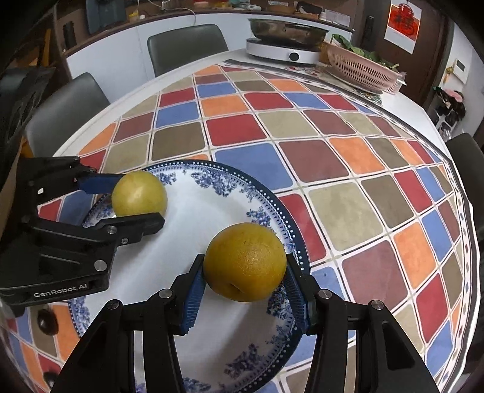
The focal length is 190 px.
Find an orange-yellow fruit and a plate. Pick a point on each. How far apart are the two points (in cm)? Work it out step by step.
Orange-yellow fruit: at (244, 262), depth ≈ 9.2 cm
Plate: at (237, 345), depth ≈ 10.2 cm
Difference in the image plane ≈ 6.6 cm
Depth difference = 10.2 - 9.2 = 1.0 cm
Straight-line distance = √(difference in the image plane² + depth difference²) = √(6.6² + 1.0²) = 6.7 cm
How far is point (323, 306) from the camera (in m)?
0.068
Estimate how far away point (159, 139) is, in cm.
22.0
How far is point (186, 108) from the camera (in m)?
0.263
